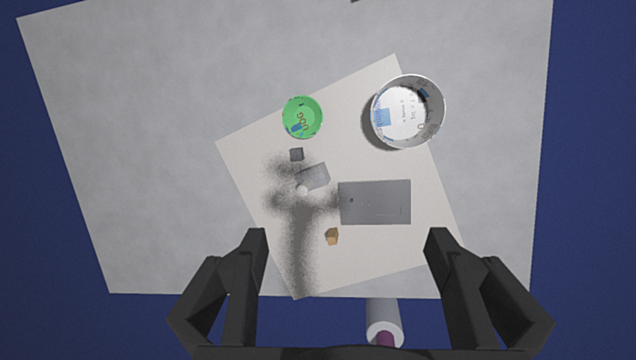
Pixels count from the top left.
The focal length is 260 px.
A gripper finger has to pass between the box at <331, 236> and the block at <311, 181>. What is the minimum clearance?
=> 11.0 centimetres
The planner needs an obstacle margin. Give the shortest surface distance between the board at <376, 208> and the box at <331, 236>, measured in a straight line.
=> 1.4 centimetres
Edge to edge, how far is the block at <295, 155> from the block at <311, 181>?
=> 2.1 centimetres
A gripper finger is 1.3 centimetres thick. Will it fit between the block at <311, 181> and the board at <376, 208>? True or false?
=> true
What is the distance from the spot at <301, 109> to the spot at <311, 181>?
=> 15.4 centimetres
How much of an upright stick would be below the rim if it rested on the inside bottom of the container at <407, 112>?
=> 7.9 centimetres
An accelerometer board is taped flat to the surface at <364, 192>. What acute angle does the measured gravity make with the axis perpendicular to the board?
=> 0°
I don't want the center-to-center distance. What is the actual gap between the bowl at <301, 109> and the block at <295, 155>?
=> 2.1 centimetres
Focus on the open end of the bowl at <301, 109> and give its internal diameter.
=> 8.2 centimetres
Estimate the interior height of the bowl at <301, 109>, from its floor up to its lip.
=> 1.9 centimetres
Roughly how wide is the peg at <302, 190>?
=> 2.2 centimetres
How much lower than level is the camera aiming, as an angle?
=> 73°
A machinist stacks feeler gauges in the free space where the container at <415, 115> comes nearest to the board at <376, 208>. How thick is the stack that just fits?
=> 8.1 centimetres
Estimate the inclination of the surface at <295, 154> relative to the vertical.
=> 90°
